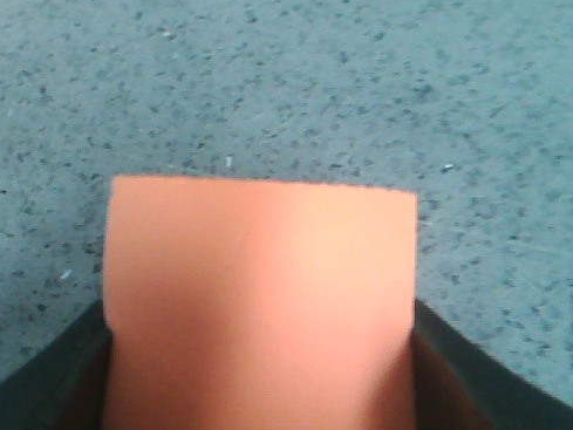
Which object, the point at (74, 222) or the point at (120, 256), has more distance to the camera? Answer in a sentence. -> Comparing the point at (120, 256) and the point at (74, 222), the more distant object is the point at (74, 222).
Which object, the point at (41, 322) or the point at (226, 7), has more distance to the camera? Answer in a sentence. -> Comparing the point at (226, 7) and the point at (41, 322), the more distant object is the point at (226, 7).
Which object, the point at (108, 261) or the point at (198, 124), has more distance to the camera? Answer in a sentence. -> Comparing the point at (198, 124) and the point at (108, 261), the more distant object is the point at (198, 124).
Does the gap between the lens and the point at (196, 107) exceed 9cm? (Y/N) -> Y
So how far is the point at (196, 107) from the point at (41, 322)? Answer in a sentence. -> In the real scene, the point at (196, 107) and the point at (41, 322) are separated by 8.0cm, point to point.
